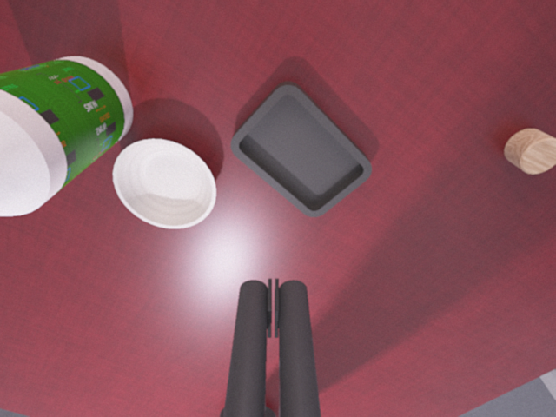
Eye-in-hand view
Query: Depth reading at the bowl at (164, 183)?
A) 28 cm
B) 53 cm
Result: A)
Query: Depth check: which is nearer the camera, point (132, 40) or the bottle at (56, 127)?
A) the bottle at (56, 127)
B) point (132, 40)
Result: A)
Query: does the camera sit more than 20 cm from the cylinder at (532, 150)
A) Yes
B) No
Result: A)
Query: Which one's further back, point (547, 347) or point (440, 219)?
A) point (440, 219)
B) point (547, 347)
Result: B)
